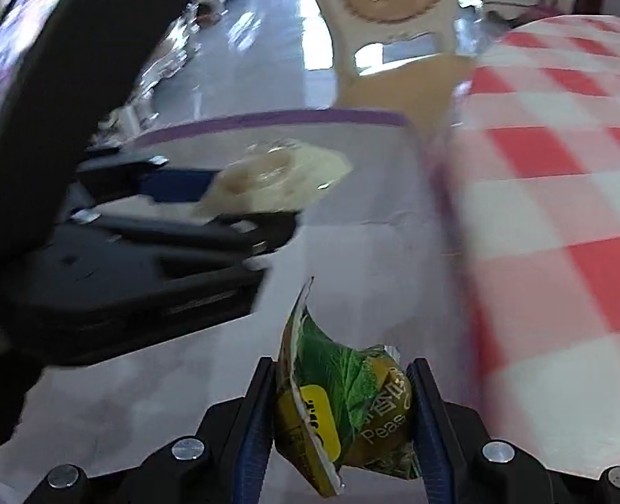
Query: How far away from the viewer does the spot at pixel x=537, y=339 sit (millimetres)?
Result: About 160mm.
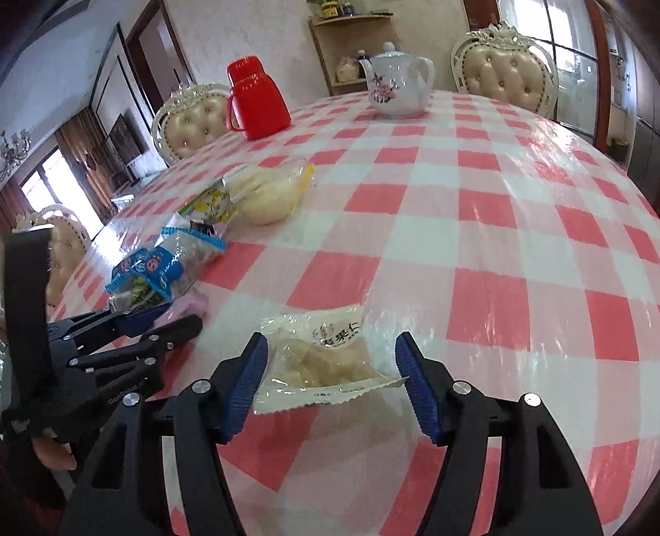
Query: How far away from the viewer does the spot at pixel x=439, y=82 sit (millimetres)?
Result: About 957mm.
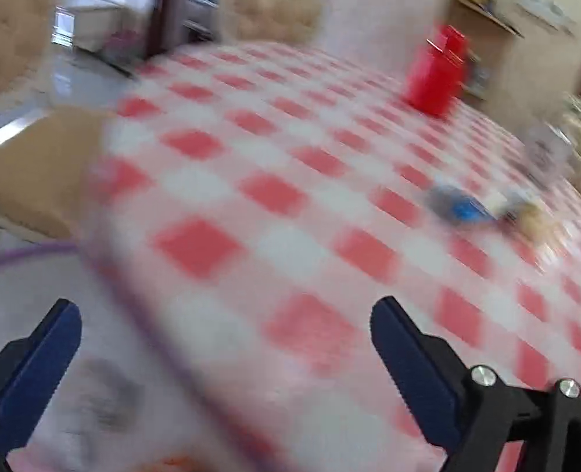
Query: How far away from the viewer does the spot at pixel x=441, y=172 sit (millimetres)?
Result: About 563mm.
